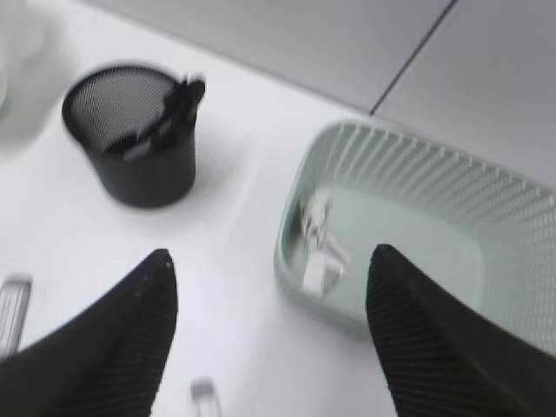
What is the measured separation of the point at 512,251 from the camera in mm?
350

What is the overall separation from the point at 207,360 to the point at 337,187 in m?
0.179

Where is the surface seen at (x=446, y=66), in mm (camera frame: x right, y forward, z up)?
(138, 356, 105)

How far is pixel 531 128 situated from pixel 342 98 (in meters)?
0.173

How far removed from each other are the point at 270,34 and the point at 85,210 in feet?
0.704

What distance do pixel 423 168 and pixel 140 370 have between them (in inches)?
11.88

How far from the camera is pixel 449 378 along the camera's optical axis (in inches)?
2.88

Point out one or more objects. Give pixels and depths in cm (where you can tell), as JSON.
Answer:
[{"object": "desk", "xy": [235, 200], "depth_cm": 36.3}, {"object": "pen holder", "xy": [131, 148]}, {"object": "basket", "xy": [417, 174], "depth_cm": 35.5}]

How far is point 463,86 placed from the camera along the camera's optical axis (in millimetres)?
370

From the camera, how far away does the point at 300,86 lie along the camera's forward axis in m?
0.427

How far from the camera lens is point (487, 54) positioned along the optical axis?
333 mm

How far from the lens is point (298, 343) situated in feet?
1.073

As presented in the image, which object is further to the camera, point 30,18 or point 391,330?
point 30,18

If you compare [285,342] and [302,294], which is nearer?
[302,294]

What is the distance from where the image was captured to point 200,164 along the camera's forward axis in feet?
1.214

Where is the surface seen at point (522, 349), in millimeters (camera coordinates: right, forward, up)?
(41, 72, -26)

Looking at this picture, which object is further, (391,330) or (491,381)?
(391,330)

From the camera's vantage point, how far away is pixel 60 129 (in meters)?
0.360
